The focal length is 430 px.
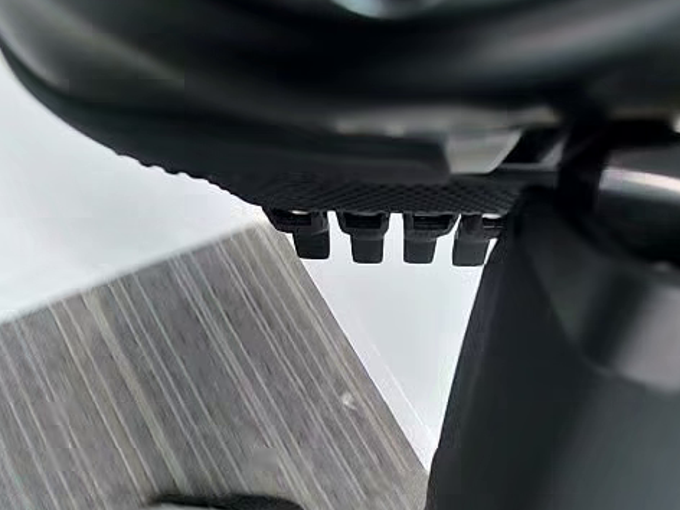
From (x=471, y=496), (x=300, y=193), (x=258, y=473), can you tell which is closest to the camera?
(x=471, y=496)

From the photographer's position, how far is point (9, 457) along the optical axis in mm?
529

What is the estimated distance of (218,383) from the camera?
0.59m

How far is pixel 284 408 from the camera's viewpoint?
58.5cm

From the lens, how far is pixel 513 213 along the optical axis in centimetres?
6.2

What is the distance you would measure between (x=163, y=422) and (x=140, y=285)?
0.19m

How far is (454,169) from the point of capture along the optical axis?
0.214ft

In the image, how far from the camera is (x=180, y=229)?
0.62m

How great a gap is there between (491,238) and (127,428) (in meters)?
0.58

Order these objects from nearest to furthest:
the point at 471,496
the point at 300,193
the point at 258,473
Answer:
the point at 471,496
the point at 300,193
the point at 258,473

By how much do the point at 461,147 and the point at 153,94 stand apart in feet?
0.14

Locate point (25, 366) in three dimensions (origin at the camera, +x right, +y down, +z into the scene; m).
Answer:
(-0.394, 0.143, 0.576)

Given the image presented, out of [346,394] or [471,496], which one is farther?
[346,394]

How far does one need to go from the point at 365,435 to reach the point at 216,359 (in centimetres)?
23.1

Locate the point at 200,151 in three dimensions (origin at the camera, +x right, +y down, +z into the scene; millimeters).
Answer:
(-21, -15, 71)

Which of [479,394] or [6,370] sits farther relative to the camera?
[6,370]

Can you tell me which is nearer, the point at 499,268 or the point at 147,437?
the point at 499,268

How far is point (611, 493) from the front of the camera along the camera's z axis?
0.149 ft

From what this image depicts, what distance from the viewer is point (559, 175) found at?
6.1 centimetres

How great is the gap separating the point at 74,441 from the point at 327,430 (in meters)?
0.31

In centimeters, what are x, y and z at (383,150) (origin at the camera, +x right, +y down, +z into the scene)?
(0.6, -1.5, 6.4)

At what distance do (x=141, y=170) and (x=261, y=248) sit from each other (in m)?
0.22

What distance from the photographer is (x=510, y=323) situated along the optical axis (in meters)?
0.06
